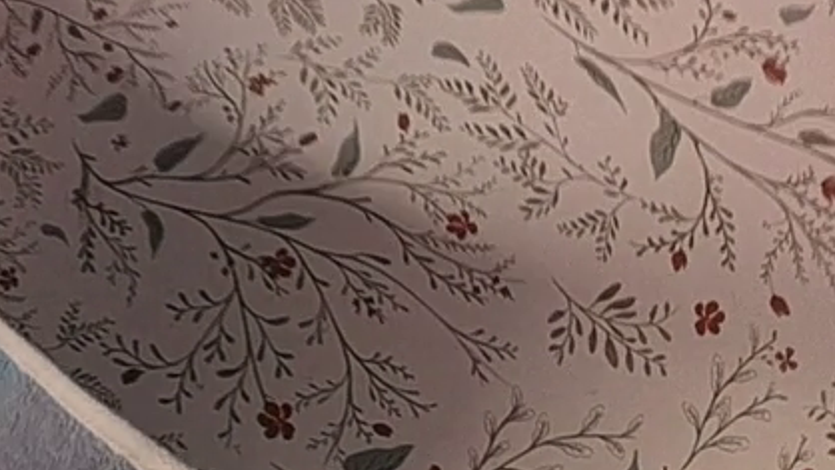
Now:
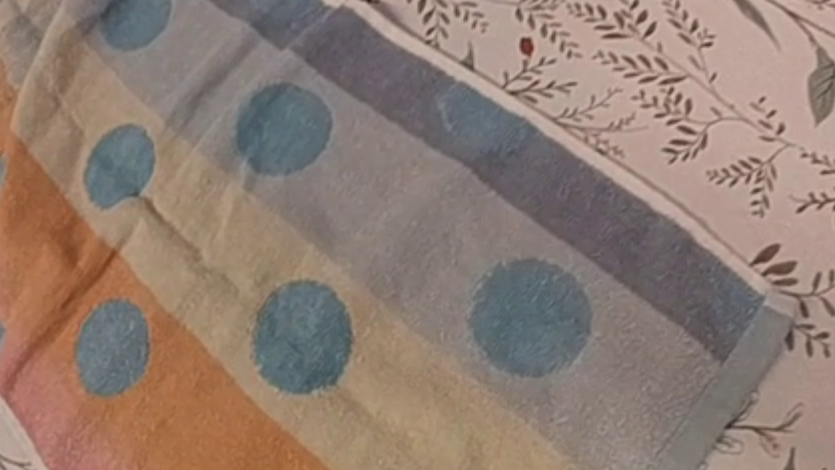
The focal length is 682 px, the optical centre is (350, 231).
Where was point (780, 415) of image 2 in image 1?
[623, 424]
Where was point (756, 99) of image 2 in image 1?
[602, 158]
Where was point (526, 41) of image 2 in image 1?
[403, 116]
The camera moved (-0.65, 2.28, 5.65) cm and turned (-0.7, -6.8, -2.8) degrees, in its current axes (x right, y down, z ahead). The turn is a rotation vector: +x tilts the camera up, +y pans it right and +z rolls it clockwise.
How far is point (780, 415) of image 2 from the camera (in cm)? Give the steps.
In image 1: (623, 424)
Lens distortion: too large to triangulate
Depth ~ 20.7 cm
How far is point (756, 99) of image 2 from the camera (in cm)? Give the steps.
In image 1: (602, 158)
Lens distortion: too large to triangulate
Depth ~ 24.7 cm
